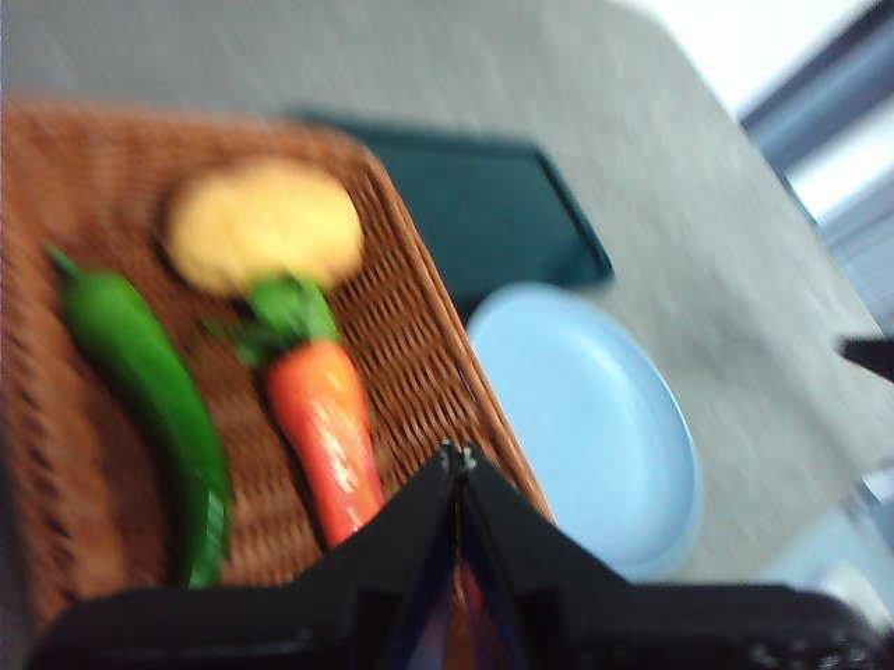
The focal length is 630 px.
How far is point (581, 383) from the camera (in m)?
0.463
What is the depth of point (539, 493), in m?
0.300
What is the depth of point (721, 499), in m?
0.489
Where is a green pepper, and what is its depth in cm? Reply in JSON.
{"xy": [141, 377], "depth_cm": 24.9}
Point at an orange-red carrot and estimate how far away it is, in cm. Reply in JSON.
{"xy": [327, 434], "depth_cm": 27.7}
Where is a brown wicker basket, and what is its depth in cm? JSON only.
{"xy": [421, 351], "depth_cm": 33.0}
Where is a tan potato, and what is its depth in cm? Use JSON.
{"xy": [266, 222], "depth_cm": 28.9}
